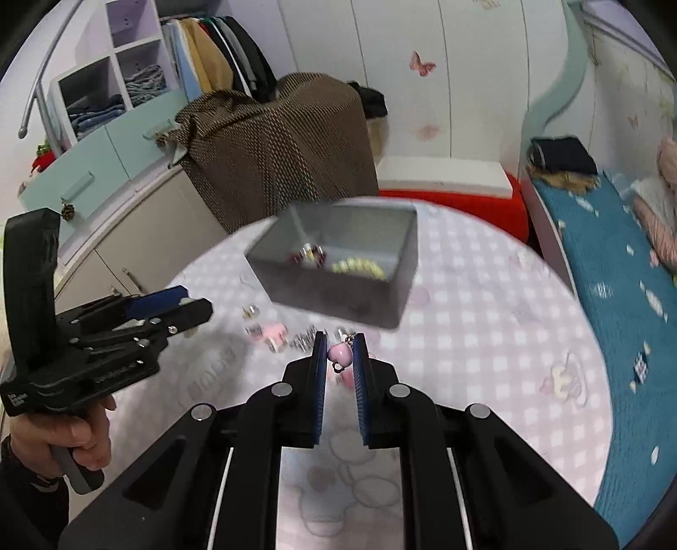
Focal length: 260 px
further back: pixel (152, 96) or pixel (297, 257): Pixel (152, 96)
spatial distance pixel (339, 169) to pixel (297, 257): 593 mm
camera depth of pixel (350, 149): 831 mm
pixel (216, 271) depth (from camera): 344 mm
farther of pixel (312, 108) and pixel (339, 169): Pixel (339, 169)
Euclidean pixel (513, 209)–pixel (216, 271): 1086 mm
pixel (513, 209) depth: 887 mm
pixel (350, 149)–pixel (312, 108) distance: 227 mm
